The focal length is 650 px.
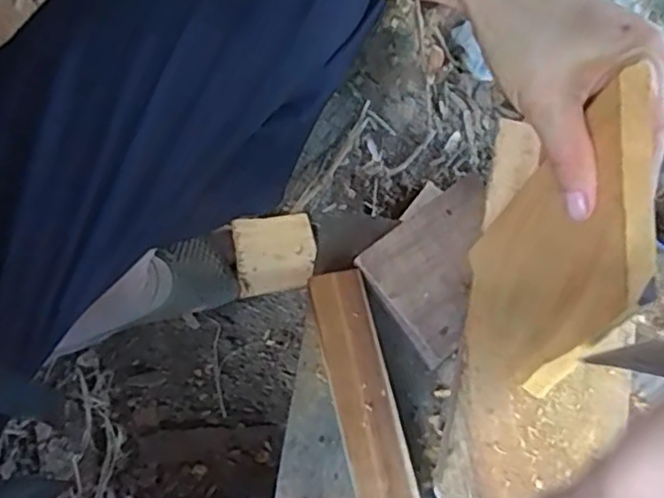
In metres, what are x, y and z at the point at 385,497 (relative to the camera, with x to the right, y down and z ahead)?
(0.037, 0.170, 0.445)

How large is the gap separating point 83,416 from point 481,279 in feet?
1.252

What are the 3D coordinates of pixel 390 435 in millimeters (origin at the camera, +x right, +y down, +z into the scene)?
(41, 132, 458)

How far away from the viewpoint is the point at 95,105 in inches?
15.59

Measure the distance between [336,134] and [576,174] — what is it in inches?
16.80

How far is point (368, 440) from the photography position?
0.463 m

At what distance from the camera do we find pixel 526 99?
29.9cm

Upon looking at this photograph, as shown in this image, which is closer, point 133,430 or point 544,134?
point 544,134

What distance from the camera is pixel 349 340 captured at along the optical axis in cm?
48.6

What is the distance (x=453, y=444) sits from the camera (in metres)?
0.410

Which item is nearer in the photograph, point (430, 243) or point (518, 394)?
point (518, 394)

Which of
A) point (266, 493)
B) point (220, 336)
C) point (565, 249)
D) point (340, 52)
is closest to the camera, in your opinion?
point (565, 249)

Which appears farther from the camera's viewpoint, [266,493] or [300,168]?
[300,168]

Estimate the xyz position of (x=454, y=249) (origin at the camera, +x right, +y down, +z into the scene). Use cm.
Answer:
(9.7, 0.0, 51.0)

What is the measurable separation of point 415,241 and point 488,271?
0.286 feet

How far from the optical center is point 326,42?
0.400 m

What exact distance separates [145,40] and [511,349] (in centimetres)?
29.5

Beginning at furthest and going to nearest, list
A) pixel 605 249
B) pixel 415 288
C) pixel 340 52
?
pixel 415 288 → pixel 340 52 → pixel 605 249

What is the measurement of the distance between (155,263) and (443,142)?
0.324m

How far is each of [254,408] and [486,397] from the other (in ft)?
0.871

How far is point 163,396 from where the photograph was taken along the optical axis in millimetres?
611

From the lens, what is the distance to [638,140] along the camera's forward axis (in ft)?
0.916

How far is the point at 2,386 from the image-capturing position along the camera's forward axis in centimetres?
36.9
